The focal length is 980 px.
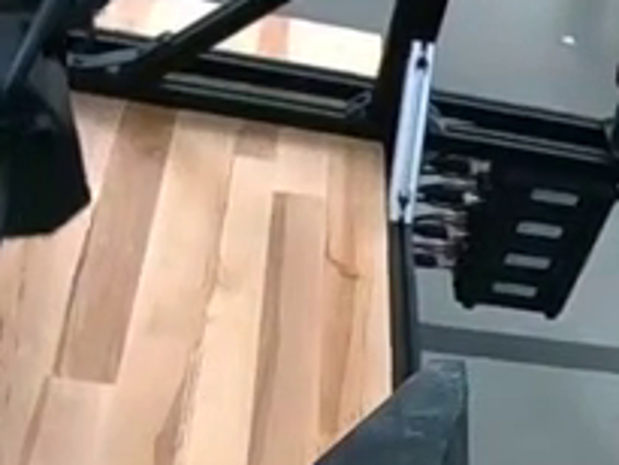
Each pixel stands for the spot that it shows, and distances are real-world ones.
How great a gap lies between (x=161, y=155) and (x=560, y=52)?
6.967ft

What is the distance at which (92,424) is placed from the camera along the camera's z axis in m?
0.637

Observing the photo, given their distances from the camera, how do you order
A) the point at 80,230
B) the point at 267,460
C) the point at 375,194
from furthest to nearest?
1. the point at 375,194
2. the point at 80,230
3. the point at 267,460

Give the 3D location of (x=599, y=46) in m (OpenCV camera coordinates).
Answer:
(0.861, -0.554, 2.816)

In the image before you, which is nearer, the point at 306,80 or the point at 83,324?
the point at 83,324

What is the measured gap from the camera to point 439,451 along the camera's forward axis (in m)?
0.081

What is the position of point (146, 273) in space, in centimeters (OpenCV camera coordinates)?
(-11.4, 3.0, 73.8)

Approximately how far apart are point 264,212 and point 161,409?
209 mm

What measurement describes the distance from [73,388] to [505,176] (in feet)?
1.474

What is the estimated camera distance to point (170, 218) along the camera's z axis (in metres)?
0.785

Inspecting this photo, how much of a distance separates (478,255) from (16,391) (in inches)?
19.06

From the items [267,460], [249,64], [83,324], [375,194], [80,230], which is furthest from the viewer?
[249,64]

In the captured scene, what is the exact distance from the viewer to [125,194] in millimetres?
795

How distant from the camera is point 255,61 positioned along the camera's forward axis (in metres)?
0.929

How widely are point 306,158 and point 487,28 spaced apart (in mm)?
2035

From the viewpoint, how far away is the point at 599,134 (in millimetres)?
941

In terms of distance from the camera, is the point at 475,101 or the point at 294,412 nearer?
the point at 294,412

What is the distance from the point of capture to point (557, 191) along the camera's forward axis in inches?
36.16

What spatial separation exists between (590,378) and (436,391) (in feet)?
6.229

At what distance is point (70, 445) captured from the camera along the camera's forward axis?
62.4 centimetres

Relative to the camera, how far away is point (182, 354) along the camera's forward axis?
2.257 feet

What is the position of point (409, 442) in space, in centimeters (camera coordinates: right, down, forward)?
(0.9, 1.8, 8.3)

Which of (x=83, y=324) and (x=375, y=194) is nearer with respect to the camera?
(x=83, y=324)
